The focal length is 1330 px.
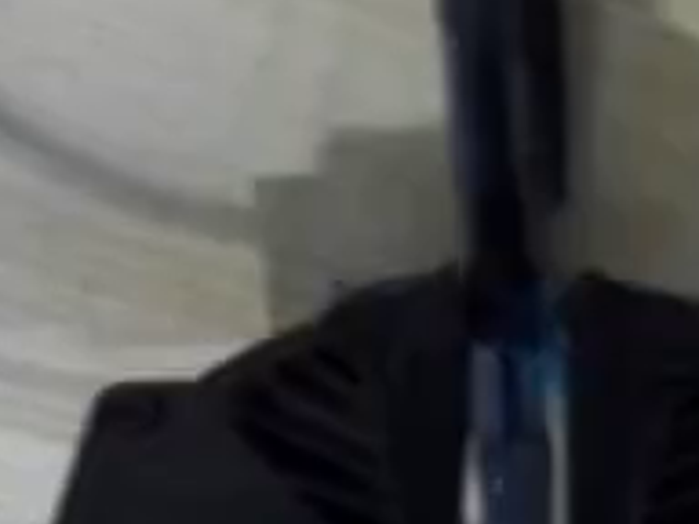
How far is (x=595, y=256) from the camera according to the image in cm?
20.0

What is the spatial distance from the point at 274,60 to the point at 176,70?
14mm

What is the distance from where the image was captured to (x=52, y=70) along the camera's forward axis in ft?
0.63

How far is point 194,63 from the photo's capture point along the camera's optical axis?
19.0cm

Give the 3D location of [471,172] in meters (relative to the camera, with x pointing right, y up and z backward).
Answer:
(0.018, 0.013, -0.196)

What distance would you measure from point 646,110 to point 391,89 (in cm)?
3.6

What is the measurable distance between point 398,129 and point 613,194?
0.03 m

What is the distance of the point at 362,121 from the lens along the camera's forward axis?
7.56 inches

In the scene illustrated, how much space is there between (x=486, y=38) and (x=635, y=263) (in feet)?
0.14

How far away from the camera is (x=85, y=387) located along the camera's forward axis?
22.4cm

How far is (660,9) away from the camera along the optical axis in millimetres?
178

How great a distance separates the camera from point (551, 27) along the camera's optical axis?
18.7 cm

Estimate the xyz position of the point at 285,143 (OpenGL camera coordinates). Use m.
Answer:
(-0.009, 0.017, -0.195)

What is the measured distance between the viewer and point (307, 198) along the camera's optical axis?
20.0cm

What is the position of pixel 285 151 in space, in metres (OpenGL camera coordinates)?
(-0.009, 0.016, -0.196)

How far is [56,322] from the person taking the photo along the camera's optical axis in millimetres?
217
